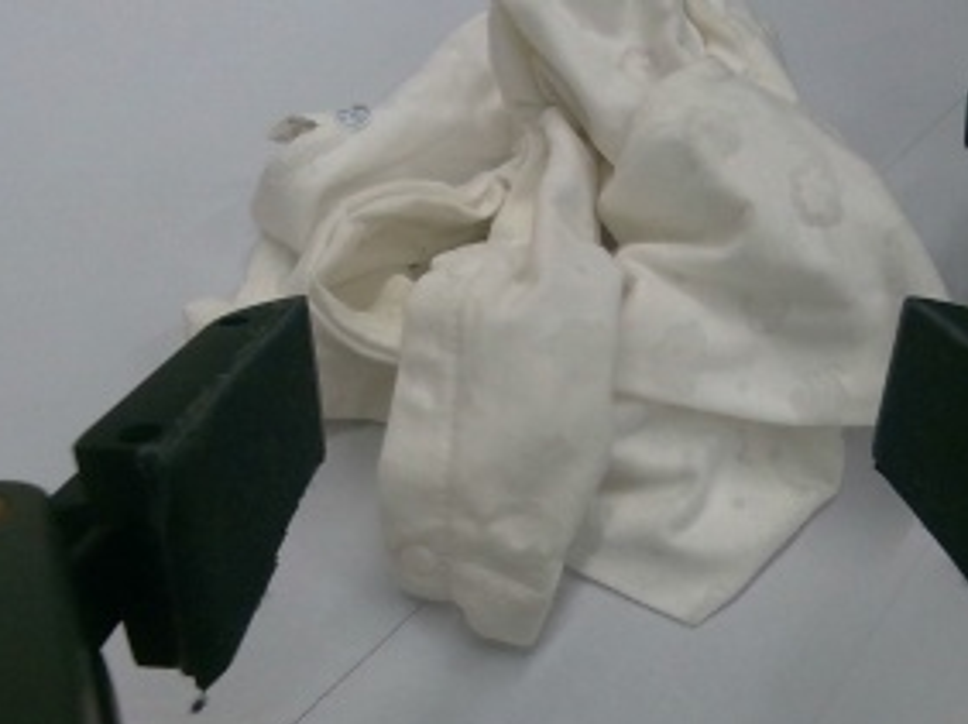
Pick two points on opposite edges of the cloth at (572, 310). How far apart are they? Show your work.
True size ≈ 14.4 cm
Edge pixels: (382, 459), (815, 121)
Size in the image = √((815 − 382)² + (459 − 121)²) = 549 px
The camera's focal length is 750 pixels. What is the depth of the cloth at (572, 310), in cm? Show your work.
Depth = focal length × true size ÷ size in the image = 750 × 14.4 ÷ 549 = 19.7 cm
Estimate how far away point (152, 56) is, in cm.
27.6
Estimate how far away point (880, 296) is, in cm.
18.8
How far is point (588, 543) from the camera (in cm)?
20.3
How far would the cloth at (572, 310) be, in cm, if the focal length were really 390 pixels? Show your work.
Depth = focal length × true size ÷ size in the image = 390 × 14.4 ÷ 549 = 10.2 cm
